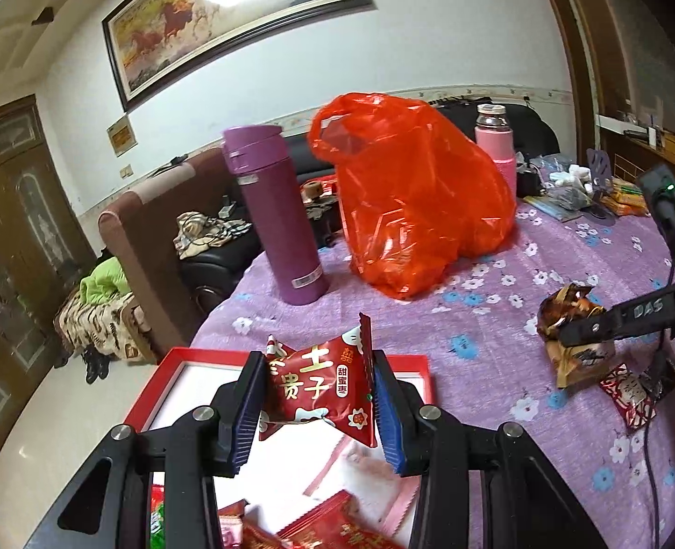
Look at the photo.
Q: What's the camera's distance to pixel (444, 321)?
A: 27.0 cm or so.
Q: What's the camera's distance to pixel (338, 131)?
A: 30.1 cm or so.
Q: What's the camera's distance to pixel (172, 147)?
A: 171.7 cm or so.
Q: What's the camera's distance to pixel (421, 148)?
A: 27.3 cm or so.
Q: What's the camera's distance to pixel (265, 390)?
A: 10.4 cm or so.
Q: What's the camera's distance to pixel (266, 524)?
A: 13.9 cm or so.
